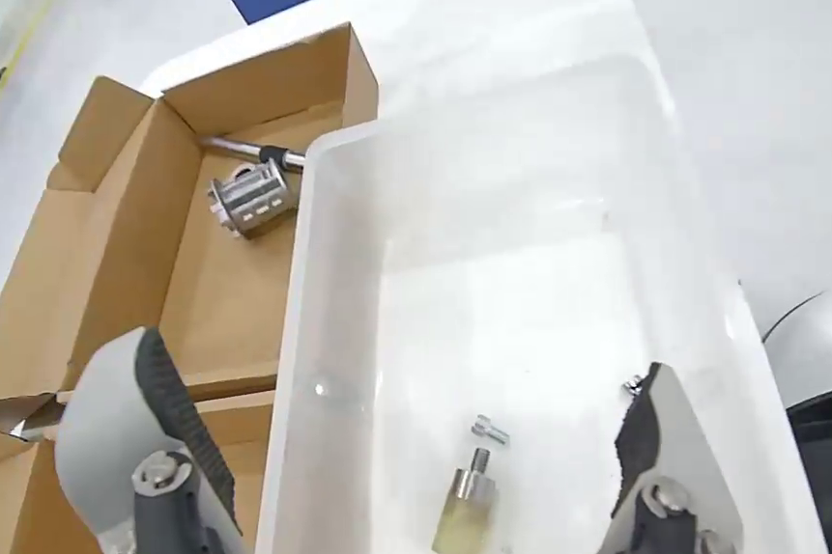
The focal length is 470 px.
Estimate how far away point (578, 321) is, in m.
0.29
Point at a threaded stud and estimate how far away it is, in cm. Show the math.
Location: (468, 509)
Opposite edges: (445, 500), (491, 513)
Size in the image = sqrt((491 - 445)^2 + (513 - 500)^2) = 48 px
True size ≈ 2.5 cm
Distance = focal length * true size / size in the image = 470 * 2.5 / 48 = 24.5 cm
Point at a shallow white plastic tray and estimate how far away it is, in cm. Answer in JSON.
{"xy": [311, 288], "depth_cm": 25.7}
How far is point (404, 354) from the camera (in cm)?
31.8
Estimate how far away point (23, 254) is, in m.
0.53
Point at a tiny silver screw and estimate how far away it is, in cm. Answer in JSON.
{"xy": [489, 430], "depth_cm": 27.3}
